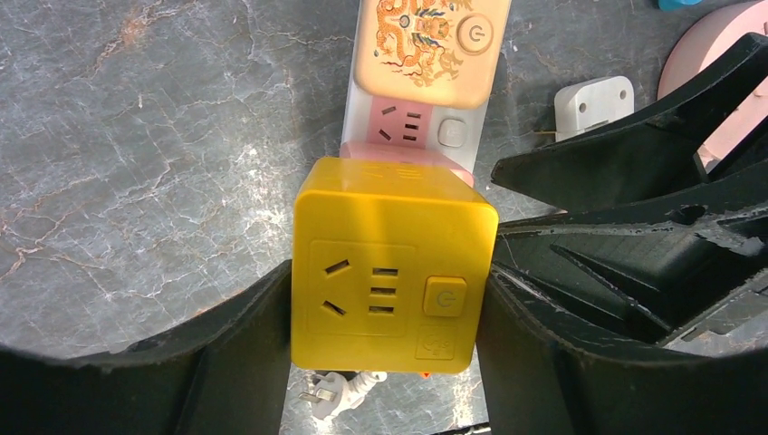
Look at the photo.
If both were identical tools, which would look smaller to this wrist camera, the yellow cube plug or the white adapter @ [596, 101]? The white adapter.
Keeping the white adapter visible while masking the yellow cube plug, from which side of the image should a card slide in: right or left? Left.
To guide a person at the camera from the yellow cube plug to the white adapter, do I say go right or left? Right.
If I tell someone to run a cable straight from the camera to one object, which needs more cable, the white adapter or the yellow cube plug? The white adapter.
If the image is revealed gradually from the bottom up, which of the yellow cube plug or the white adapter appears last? The white adapter.
